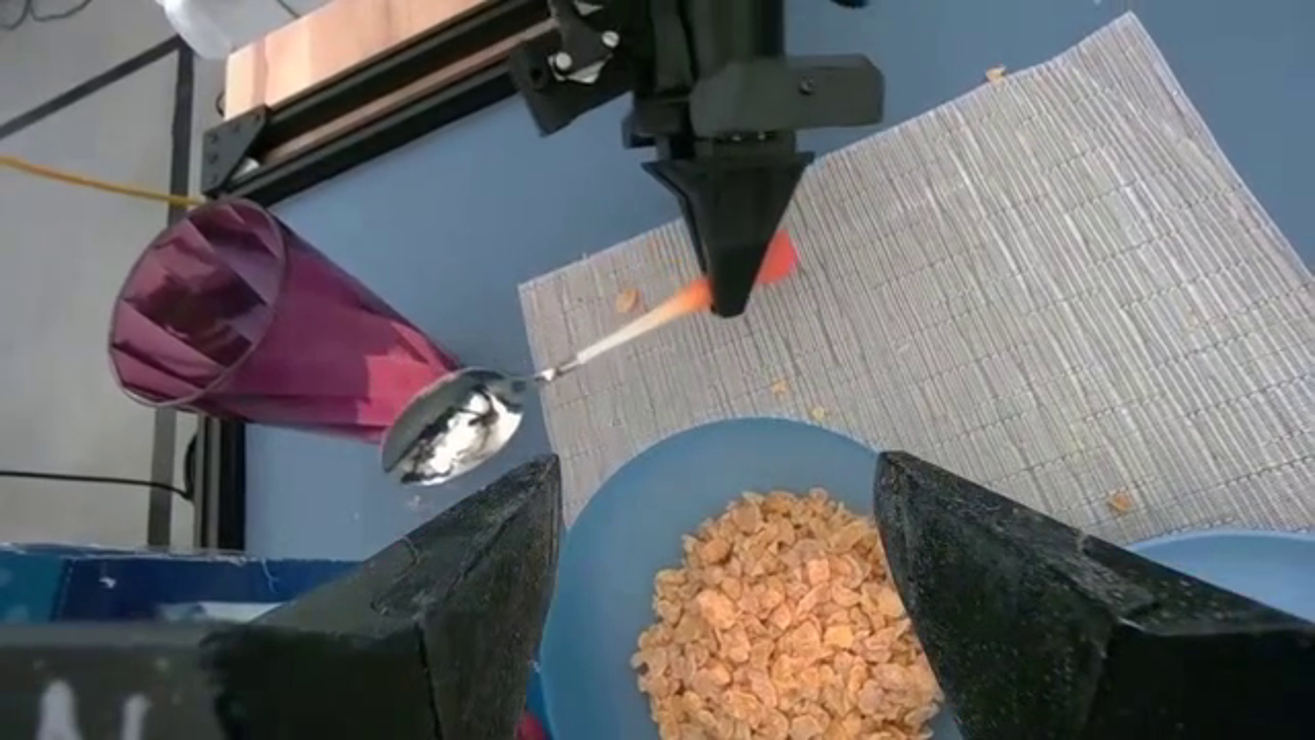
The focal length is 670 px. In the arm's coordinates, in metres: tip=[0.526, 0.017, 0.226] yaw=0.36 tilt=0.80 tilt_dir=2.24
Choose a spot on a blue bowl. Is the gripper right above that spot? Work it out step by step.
Blue bowl: pixel (736, 455)
Going straight down, the gripper lands at: (824, 590)
Offset right in the image: about -0.032 m
Offset up in the image: about 0.058 m
Image right, in the arm's axes = (cos(yaw), sin(yaw)) = (cos(0.36), sin(0.36)) = (0.936, 0.352)
Image up, in the arm's axes = (-sin(yaw), cos(yaw)) = (-0.352, 0.936)
Move = offset right * image right + offset up * image up = -0.032 * (0.936, 0.352) + 0.058 * (-0.352, 0.936) = (-0.050, 0.043) m
New position = tip + move = (0.526, 0.017) + (-0.050, 0.043) = (0.476, 0.060) m
Distance to move = sqrt((-0.050)^2 + 0.043^2) = 0.066 m
Lined up (within 0.02 m)? 0.066 >= 0.02, so no
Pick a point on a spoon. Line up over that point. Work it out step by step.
Spoon: pixel (455, 428)
Going straight down, the gripper lands at: (824, 590)
Offset right in the image: about -0.137 m
Offset up in the image: about 0.062 m
Image right, in the arm's axes = (cos(yaw), sin(yaw)) = (cos(0.36), sin(0.36)) = (0.936, 0.352)
Image up, in the arm's axes = (-sin(yaw), cos(yaw)) = (-0.352, 0.936)
Move = offset right * image right + offset up * image up = -0.137 * (0.936, 0.352) + 0.062 * (-0.352, 0.936) = (-0.150, 0.010) m
New position = tip + move = (0.526, 0.017) + (-0.150, 0.010) = (0.376, 0.027) m
Distance to move = sqrt((-0.150)^2 + 0.010^2) = 0.150 m
Already lined up (within 0.02 m)? 0.150 >= 0.02, so no
